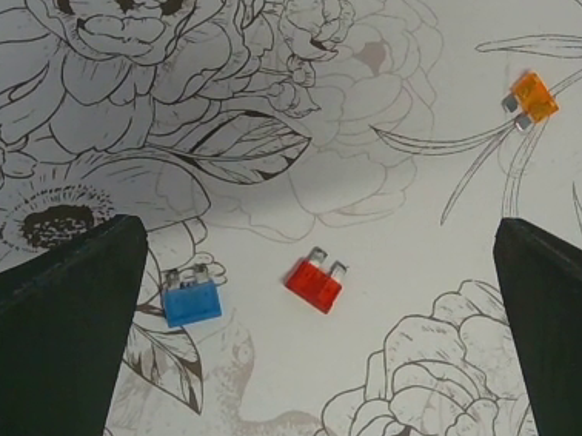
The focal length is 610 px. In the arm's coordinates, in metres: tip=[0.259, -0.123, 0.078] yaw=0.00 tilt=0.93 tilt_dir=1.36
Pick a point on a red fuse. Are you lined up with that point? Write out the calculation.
Red fuse: pixel (319, 285)
Spot straight below the gripper: (255, 210)
Offset right in the picture ≈ 0.024 m
Offset up in the picture ≈ -0.029 m
Picture right, in the arm's axes = (cos(yaw), sin(yaw)) = (cos(0.00), sin(0.00)) = (1.000, 0.000)
Picture up, in the arm's axes = (-sin(yaw), cos(yaw)) = (0.000, 1.000)
Move = offset right × picture right + offset up × picture up = 0.024 × (1.000, 0.000) + (-0.029) × (0.000, 1.000) = (0.024, -0.029) m
Target = tip + move = (0.259, -0.123) + (0.024, -0.029) = (0.283, -0.152) m
Length of the move = √(0.024² + (-0.029)²) = 0.038 m
Lined up (within 0.02 m)? 0.038 ≥ 0.02, so no
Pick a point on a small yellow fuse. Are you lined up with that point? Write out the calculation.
Small yellow fuse: pixel (528, 96)
Spot straight below the gripper: (255, 210)
Offset right in the picture ≈ 0.115 m
Offset up in the picture ≈ 0.045 m
Picture right, in the arm's axes = (cos(yaw), sin(yaw)) = (cos(0.00), sin(0.00)) = (1.000, 0.000)
Picture up, in the arm's axes = (-sin(yaw), cos(yaw)) = (0.000, 1.000)
Move = offset right × picture right + offset up × picture up = 0.115 × (1.000, 0.000) + 0.045 × (0.000, 1.000) = (0.115, 0.045) m
Target = tip + move = (0.259, -0.123) + (0.115, 0.045) = (0.374, -0.078) m
Length of the move = √(0.115² + 0.045²) = 0.123 m
Lined up (within 0.02 m)? 0.123 ≥ 0.02, so no
